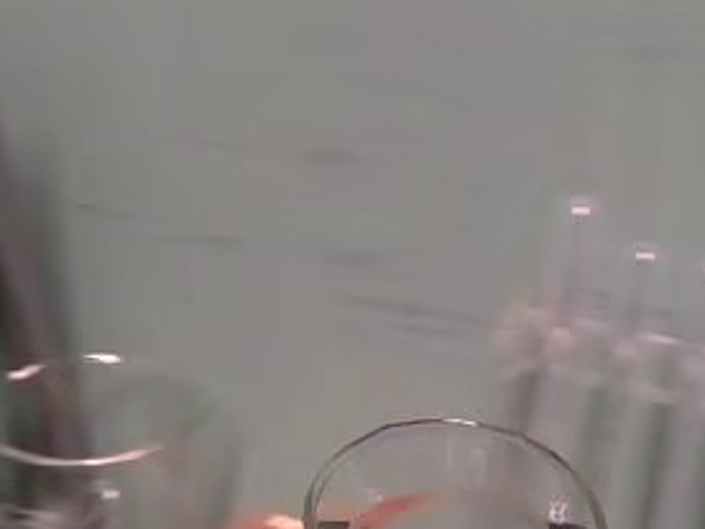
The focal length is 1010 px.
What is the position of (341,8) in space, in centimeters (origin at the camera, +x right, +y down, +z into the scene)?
(-0.4, -10.0, 39.2)

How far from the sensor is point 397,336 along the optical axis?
1.398ft

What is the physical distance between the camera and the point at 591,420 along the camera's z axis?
1.317ft

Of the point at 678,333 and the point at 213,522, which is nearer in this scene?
the point at 678,333

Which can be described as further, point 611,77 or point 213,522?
point 213,522

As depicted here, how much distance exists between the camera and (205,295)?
0.458 m

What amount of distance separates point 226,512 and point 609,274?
0.222m

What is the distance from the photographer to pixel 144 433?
0.451m

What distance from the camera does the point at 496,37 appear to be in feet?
1.219

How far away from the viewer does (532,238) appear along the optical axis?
0.390 metres

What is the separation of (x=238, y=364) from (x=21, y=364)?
95mm

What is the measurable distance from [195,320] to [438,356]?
11.6 centimetres

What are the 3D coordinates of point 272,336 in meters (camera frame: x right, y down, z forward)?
(-0.035, 0.032, 0.451)

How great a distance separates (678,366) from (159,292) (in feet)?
0.763

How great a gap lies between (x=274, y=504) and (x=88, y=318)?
0.126m

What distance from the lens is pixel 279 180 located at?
426mm

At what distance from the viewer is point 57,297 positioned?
491 millimetres

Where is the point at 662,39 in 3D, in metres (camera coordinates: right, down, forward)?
(0.110, -0.079, 0.348)

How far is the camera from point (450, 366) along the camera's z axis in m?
0.421

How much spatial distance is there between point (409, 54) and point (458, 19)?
0.024 m
